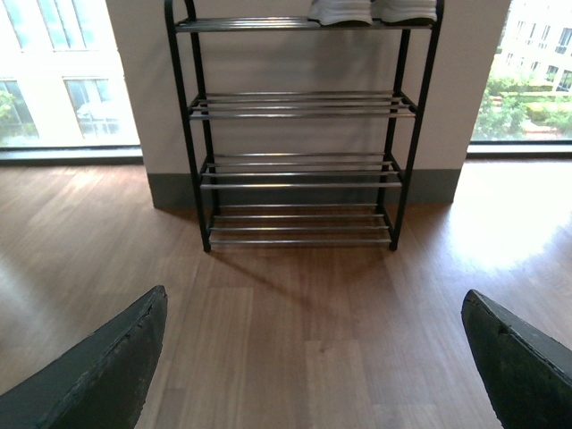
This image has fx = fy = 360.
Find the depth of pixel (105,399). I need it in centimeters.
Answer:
7.0
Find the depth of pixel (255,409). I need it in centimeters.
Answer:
59.7
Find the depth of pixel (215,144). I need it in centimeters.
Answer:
107.8
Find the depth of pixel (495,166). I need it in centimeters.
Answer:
140.3
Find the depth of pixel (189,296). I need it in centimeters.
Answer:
81.2
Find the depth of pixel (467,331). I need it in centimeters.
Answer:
9.8
